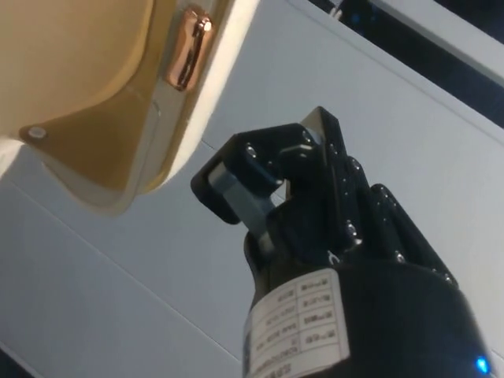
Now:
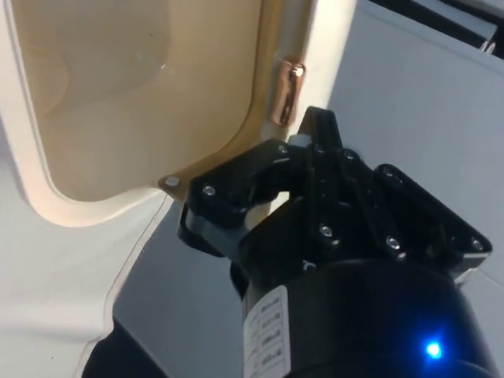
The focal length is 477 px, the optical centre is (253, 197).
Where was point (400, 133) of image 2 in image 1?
[255, 93]
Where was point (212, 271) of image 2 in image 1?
[52, 230]
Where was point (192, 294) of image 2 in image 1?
[29, 256]
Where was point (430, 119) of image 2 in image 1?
[283, 81]
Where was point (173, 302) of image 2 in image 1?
[5, 266]
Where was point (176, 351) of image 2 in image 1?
[9, 318]
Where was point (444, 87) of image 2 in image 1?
[297, 51]
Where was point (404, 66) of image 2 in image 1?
[261, 26]
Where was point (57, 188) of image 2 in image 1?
out of view
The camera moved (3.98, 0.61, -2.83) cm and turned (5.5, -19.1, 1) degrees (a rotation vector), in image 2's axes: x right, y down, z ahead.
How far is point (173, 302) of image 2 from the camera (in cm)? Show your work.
In image 1: (5, 266)
Lens distortion: small
With the camera's turn undone = (5, 266) rotated by (-5.5, 19.1, -1) degrees = (182, 307)
Parallax in x = 182 - 173 = 9 px, too small to triangulate
Depth ≈ 157.8 cm
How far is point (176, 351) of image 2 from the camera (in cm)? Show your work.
In image 1: (9, 318)
Lens distortion: small
With the camera's turn undone = (9, 318) rotated by (-5.5, 19.1, -1) degrees = (184, 356)
Parallax in x = 184 - 176 = 8 px, too small to triangulate
Depth ≈ 156.8 cm
